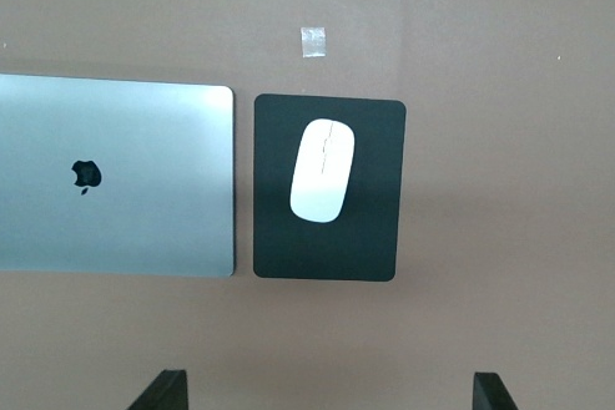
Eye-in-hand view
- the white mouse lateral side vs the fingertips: left
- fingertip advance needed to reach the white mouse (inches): 14.0
